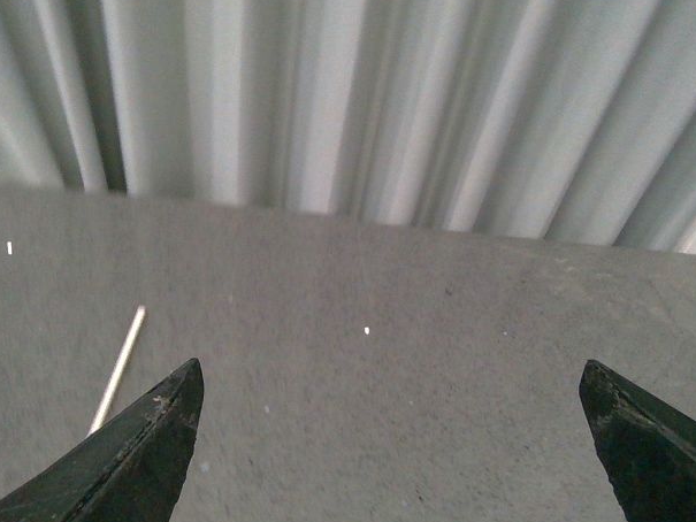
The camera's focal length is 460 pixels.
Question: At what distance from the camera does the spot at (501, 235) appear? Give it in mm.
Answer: approximately 756 mm

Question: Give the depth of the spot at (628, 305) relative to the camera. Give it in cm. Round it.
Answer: approximately 62 cm

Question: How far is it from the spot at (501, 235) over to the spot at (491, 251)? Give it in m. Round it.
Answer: approximately 0.09 m

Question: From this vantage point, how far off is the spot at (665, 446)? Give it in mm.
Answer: approximately 75 mm

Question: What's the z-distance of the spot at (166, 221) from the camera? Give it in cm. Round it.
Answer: approximately 60 cm

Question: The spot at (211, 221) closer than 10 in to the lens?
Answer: nope

